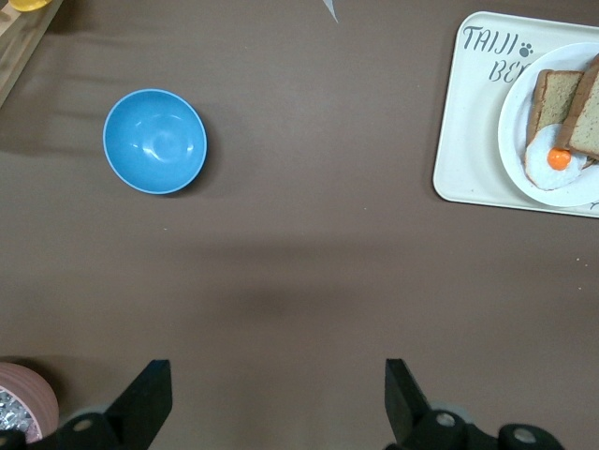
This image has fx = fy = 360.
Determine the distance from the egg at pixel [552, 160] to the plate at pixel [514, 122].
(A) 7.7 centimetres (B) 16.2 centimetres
A
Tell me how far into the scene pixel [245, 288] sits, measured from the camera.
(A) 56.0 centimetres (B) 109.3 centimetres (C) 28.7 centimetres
A
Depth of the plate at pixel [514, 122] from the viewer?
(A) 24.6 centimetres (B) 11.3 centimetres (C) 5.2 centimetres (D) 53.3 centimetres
D
